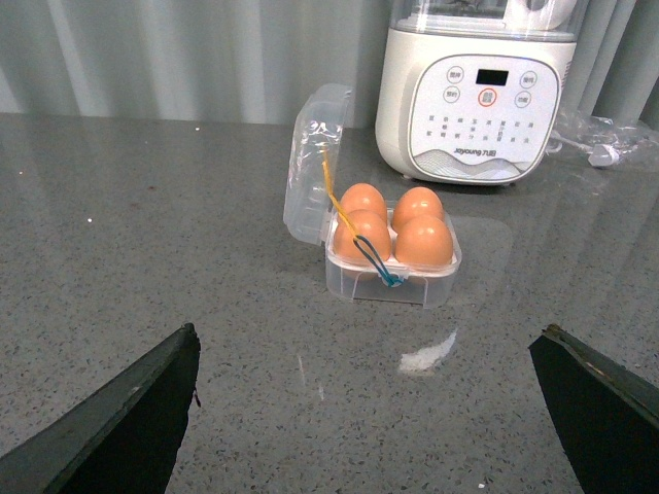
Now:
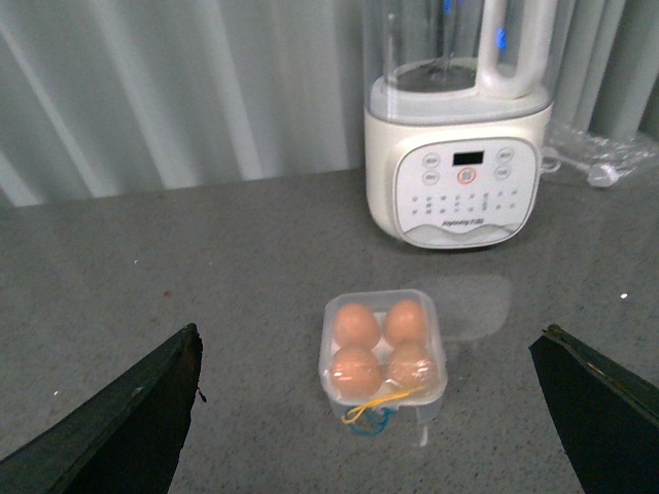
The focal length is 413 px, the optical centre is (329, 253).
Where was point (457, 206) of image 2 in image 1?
[473, 132]
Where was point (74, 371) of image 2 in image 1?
[35, 234]
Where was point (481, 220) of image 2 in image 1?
[494, 152]
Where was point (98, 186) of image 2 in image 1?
[89, 103]
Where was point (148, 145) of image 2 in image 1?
[152, 67]
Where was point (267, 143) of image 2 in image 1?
[275, 86]
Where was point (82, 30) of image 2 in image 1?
out of view
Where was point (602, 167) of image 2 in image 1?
[604, 146]
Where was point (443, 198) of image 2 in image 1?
[460, 120]
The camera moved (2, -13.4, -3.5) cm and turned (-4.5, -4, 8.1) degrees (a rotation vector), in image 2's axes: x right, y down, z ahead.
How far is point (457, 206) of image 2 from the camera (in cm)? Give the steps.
Match in image 1: (473, 132)
Lens distortion: small
Corrected for the turn = (473, 132) rotated by (4.5, 4, -8.1) degrees = (489, 70)
Parallax in y = 70 − 206 = -136 px
Pixels from centre = 70 − 253 = -183 px
Depth = (focal length × move down − pixels from centre × move ahead) / parallax = (413 × (-13.4) − (-183) × (-3.5)) / (-136) = (-5534.2 − 640.5) / (-136) = -6174.7 / (-136) = 45.4 cm
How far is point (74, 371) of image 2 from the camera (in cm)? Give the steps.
Match in image 1: (35, 234)
Lens distortion: small
Corrected for the turn = (35, 234) rotated by (4.5, 4, -8.1) degrees = (74, 241)
Parallax in y = 241 − 371 = -130 px
Pixels from centre = 241 − 253 = -12 px
Depth = (focal length × move down − pixels from centre × move ahead) / parallax = (413 × (-13.4) − (-12) × (-3.5)) / (-130) = (-5534.2 − 42) / (-130) = -5576.2 / (-130) = 42.9 cm
